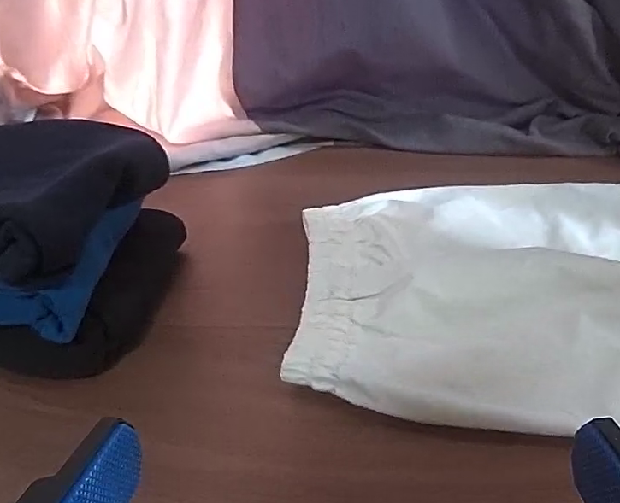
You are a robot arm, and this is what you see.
The nearer to the camera, of point (364, 187) and point (451, 302), is point (451, 302).
The distance between the camera and point (145, 233) comes out to 44 centimetres.
Point (89, 53) and point (594, 177) are 62 centimetres apart.
Point (84, 393) is at a depth of 34 centimetres.
Between point (364, 187) and point (451, 302), the distance is 25 centimetres.
